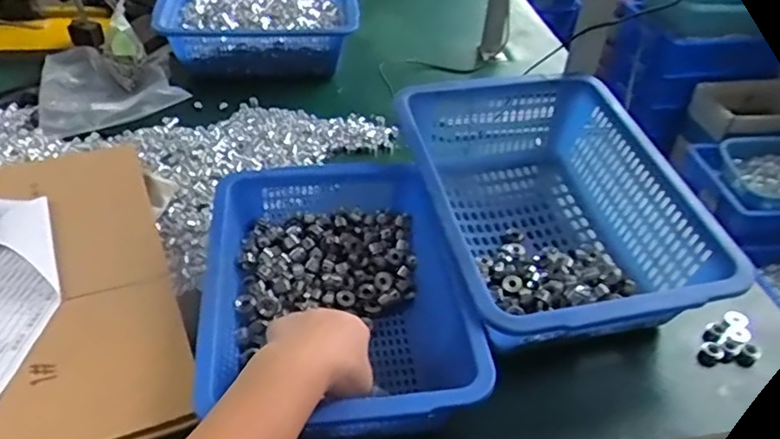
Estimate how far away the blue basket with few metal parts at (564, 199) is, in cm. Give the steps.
Edges: (518, 76), (625, 331)
Actual span ≈ 30.7 cm
Span in pixels = √((625 - 518)² + (331 - 76)²) = 277 px
Focal length ≈ 620 px
Distance = focal length × actual span / span in pixels = 620 × 30.7 / 277 = 68.7 cm
